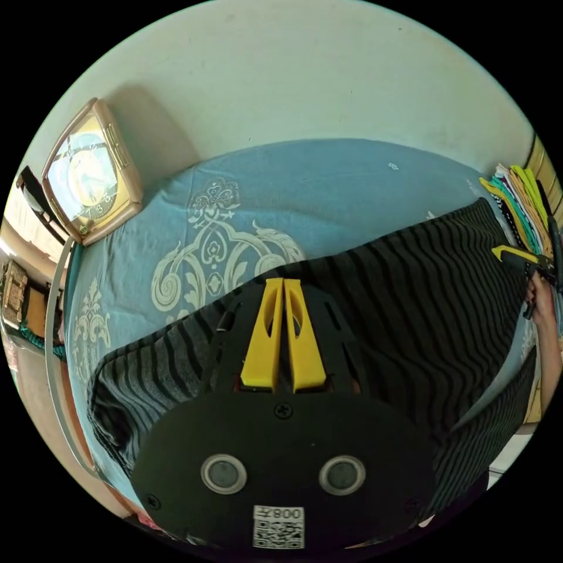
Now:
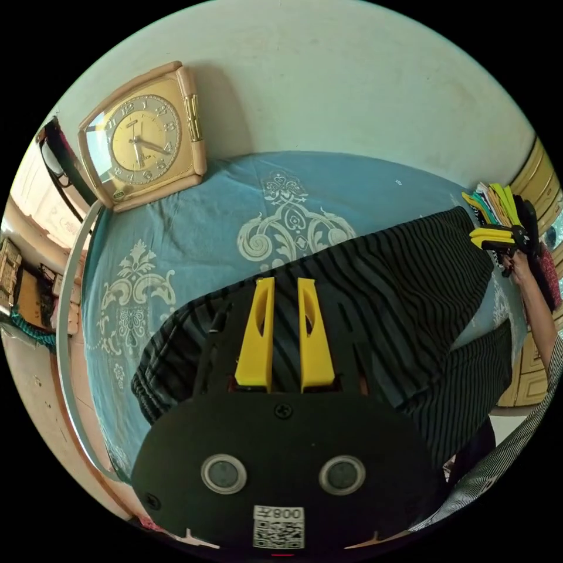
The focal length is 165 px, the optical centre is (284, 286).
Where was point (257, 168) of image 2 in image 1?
[195, 180]
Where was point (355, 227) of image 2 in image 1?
[305, 247]
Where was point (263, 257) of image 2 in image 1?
[170, 306]
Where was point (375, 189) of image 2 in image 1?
[353, 179]
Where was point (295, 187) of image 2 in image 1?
[227, 198]
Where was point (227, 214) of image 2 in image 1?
[150, 248]
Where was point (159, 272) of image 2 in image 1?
[102, 314]
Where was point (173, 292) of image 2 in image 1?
[109, 337]
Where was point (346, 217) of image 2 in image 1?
[292, 232]
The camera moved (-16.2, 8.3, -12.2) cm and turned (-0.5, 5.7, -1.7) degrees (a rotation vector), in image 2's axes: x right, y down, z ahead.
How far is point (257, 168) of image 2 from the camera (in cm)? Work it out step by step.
In image 1: (195, 180)
Lens distortion: too large to triangulate
Depth by eye ~ 42.2 cm
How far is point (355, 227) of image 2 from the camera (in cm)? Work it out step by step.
In image 1: (305, 247)
Lens distortion: too large to triangulate
Depth by eye ~ 35.9 cm
